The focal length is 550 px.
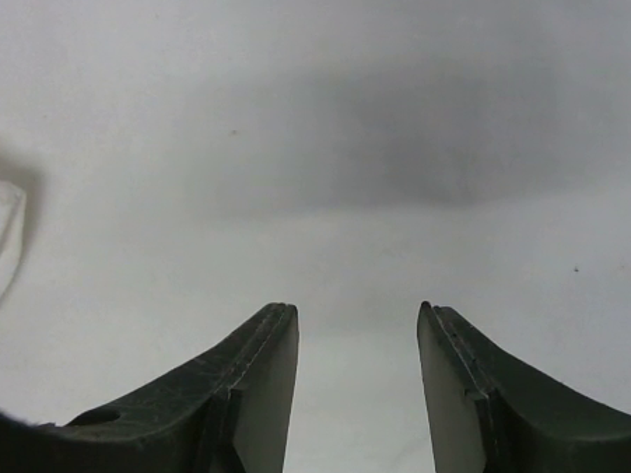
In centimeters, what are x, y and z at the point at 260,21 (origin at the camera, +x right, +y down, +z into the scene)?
(-1.6, -6.3, 16.2)

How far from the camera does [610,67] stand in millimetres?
168

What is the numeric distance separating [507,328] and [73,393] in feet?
0.58

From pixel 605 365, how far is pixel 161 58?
21.0 cm

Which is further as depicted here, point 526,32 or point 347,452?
point 347,452

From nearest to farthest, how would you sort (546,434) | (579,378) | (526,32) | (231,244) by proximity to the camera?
1. (546,434)
2. (526,32)
3. (231,244)
4. (579,378)

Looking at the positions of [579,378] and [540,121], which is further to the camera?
[579,378]

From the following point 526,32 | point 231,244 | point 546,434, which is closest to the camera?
point 546,434

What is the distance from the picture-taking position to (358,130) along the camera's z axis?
177mm

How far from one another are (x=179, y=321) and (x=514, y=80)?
0.477ft

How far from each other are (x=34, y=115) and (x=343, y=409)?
160mm

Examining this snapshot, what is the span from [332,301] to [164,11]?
0.368 feet

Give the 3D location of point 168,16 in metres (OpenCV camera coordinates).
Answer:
(-0.042, -0.063, 0.161)

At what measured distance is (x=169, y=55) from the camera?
166 mm

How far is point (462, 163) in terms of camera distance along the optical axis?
0.18 meters

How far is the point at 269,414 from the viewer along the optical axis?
11.2cm

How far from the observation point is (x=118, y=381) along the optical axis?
8.83 inches

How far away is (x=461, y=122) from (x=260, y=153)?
0.216 ft

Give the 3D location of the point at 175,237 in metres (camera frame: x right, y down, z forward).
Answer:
(-0.048, 0.000, 0.195)

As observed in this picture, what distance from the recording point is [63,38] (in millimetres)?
164

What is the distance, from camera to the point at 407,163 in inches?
7.20

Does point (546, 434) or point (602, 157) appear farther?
point (602, 157)

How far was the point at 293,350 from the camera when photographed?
0.497ft
